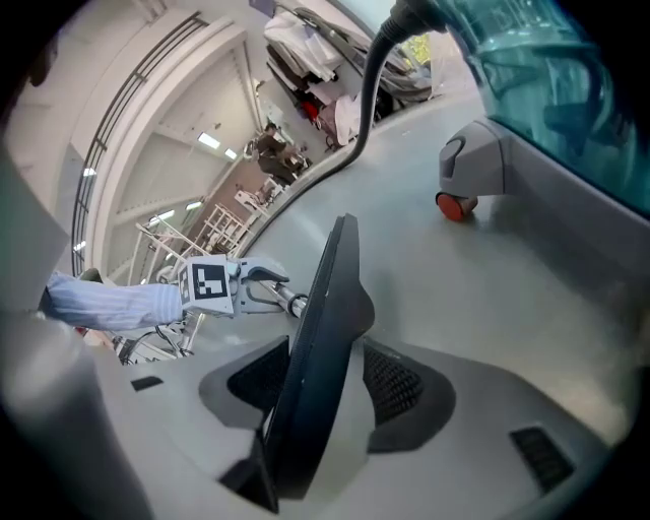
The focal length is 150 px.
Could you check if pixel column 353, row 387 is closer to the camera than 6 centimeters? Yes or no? no
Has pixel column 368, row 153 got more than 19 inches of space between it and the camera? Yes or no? yes
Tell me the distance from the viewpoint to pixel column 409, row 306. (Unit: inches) I'd say 6.2 inches.
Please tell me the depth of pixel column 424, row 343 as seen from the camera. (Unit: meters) Close to 0.124 meters.
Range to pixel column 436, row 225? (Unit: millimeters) 186 millimeters or so.
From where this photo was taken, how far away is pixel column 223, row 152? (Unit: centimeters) I'd say 383.9 centimeters.
